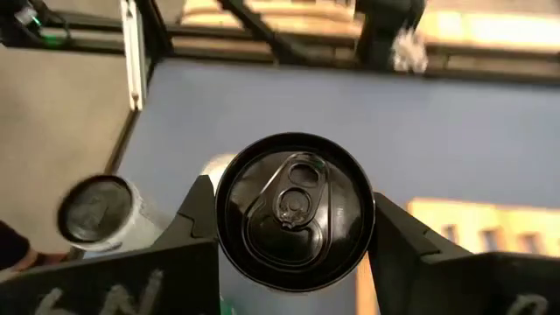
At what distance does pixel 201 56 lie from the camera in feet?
1.56

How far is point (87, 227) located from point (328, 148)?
0.607 feet

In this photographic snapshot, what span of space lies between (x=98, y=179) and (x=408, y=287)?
0.23 metres

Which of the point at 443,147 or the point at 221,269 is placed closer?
the point at 221,269

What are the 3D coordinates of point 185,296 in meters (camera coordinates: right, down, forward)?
(-0.020, 0.028, 0.058)

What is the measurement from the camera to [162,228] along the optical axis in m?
0.25

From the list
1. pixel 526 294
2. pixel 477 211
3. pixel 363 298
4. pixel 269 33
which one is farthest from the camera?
pixel 269 33

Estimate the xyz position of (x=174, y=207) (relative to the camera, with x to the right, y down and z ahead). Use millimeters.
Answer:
(-137, 62, 353)

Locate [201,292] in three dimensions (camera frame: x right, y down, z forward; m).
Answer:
(-0.018, 0.029, 0.062)

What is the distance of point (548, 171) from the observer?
383 mm

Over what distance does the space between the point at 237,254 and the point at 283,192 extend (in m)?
0.03

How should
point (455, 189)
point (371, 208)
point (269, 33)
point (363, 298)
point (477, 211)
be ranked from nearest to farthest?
point (371, 208) → point (477, 211) → point (363, 298) → point (455, 189) → point (269, 33)

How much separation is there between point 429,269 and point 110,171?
41.9 cm

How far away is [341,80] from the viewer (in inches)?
18.17

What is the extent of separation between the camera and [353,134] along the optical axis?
1.352 ft

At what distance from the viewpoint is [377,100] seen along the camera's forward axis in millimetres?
442

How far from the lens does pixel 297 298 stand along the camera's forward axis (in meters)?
0.31

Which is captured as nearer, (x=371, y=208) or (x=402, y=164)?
(x=371, y=208)

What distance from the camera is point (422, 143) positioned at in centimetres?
40.5

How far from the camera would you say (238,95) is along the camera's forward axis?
0.45 meters

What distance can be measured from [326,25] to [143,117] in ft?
1.15

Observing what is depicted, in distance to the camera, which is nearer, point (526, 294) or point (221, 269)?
point (526, 294)
